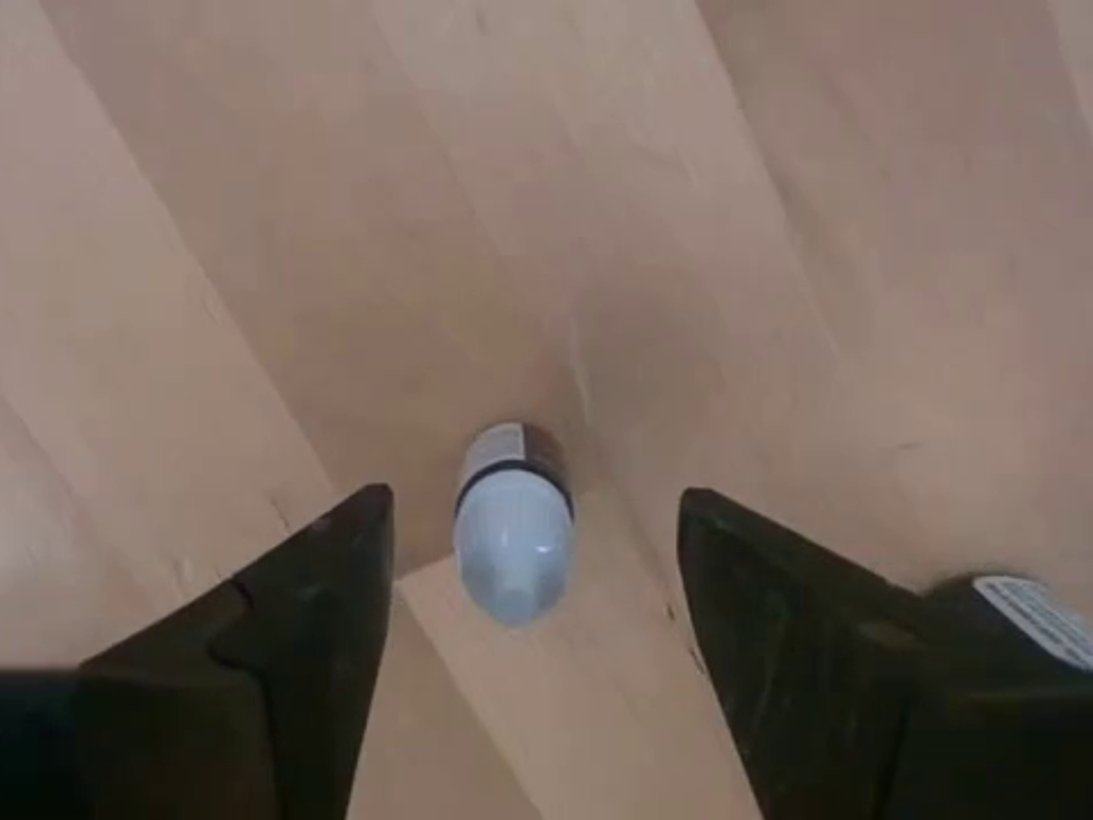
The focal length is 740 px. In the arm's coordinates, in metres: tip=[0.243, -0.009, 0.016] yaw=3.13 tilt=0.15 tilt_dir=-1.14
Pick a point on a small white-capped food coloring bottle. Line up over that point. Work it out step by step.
Small white-capped food coloring bottle: at (511, 540)
Going straight down, the gripper lands at: (547, 538)
Error right in the image: about -0.005 m
Error up in the image: about 0.000 m
Image right, in the arm's axes = (cos(yaw), sin(yaw)) = (cos(3.13), sin(3.13)) = (-1.000, 0.012)
Image up, in the arm's axes = (-sin(yaw), cos(yaw)) = (-0.012, -1.000)
Move = error right * image right + error up * image up = -0.005 * (-1.000, 0.012) + 0.000 * (-0.012, -1.000) = (0.005, 0.000) m
Target = tip + move = (0.243, -0.009) + (0.005, 0.000) = (0.248, -0.009) m
Length of the move = sqrt(0.005^2 + 0.000^2) = 0.005 m
Lined up already (within 0.02 m)? 0.005 < 0.02, so yes
